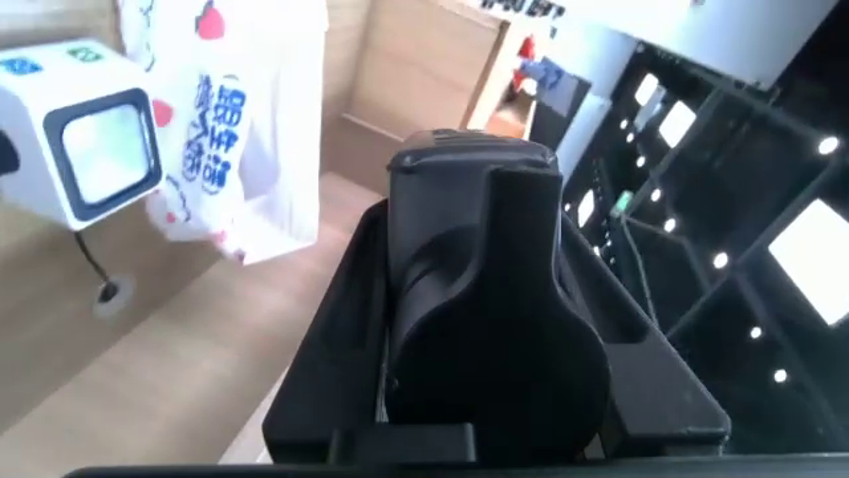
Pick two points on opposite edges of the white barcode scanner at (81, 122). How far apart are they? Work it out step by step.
Physical size ≈ 13.6 cm
Opposite edges: (81, 40), (81, 230)
Apparent size = 230 - 40 = 190 px
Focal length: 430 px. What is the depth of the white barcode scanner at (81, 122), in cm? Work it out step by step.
Depth = focal length · physical size / apparent size = 430 · 13.6 / 190 = 30.8 cm
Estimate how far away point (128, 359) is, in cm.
48.4
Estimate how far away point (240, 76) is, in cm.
36.1
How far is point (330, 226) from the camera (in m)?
0.804
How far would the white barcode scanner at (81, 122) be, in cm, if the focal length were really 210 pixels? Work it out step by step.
Depth = focal length · physical size / apparent size = 210 · 13.6 / 190 = 15.0 cm
